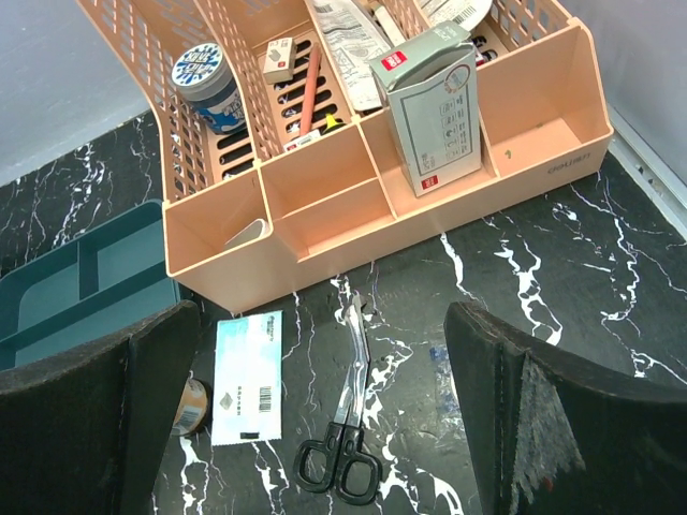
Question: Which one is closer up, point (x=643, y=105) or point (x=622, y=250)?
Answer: point (x=622, y=250)

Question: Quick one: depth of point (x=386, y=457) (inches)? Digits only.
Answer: 11.3

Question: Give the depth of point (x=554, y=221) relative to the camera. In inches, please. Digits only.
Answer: 12.6

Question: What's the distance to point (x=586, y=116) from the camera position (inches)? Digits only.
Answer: 12.4

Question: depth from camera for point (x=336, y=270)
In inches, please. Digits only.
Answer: 13.8

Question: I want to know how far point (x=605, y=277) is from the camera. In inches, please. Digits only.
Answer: 11.5

